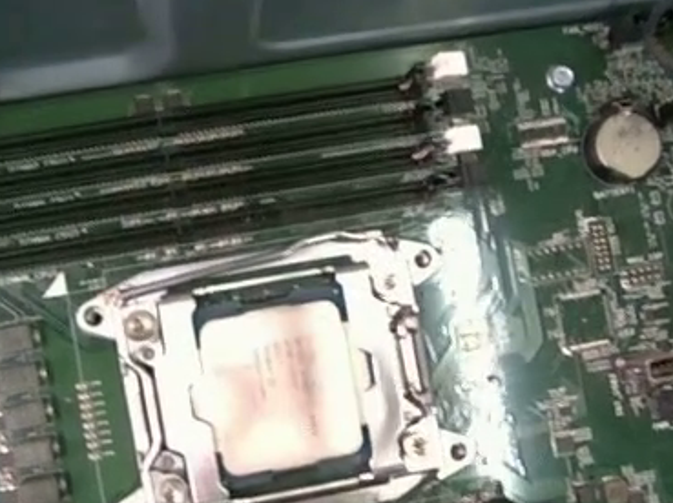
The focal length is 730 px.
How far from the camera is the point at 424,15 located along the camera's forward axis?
0.207 m

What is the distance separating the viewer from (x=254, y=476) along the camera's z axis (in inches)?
7.60

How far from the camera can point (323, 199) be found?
206 mm

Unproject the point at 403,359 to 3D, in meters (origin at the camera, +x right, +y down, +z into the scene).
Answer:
(0.018, 0.030, 0.202)

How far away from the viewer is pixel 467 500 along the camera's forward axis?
0.206 meters

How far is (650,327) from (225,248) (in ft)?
0.421

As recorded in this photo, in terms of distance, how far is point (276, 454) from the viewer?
19.0 centimetres

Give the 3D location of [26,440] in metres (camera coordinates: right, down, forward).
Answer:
(-0.082, 0.050, 0.181)

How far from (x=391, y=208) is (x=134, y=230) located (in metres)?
0.073

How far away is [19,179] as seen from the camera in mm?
192

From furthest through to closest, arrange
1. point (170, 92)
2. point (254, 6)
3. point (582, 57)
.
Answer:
point (582, 57), point (170, 92), point (254, 6)

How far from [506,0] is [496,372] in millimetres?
104

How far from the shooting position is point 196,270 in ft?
0.648

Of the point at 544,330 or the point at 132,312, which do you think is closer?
the point at 132,312

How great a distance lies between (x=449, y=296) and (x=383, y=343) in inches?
1.01

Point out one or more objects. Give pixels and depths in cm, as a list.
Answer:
- cpu cover (148, 387): 18.9 cm

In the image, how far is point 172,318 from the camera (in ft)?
0.628
